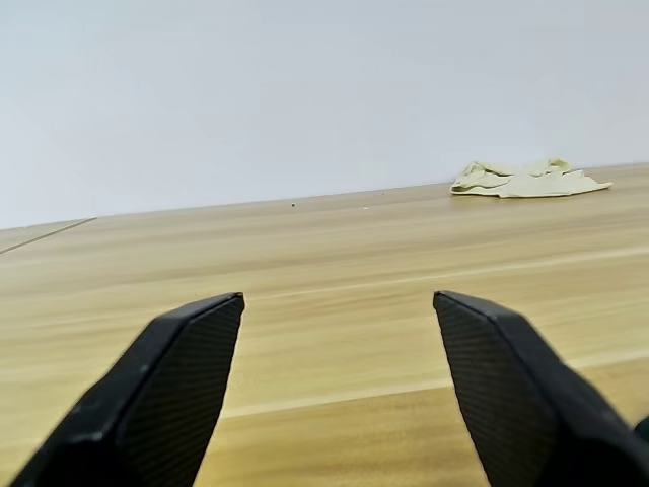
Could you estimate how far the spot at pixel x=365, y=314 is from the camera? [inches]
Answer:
9
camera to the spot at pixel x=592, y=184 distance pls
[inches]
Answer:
20
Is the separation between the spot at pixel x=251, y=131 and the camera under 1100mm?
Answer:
Yes
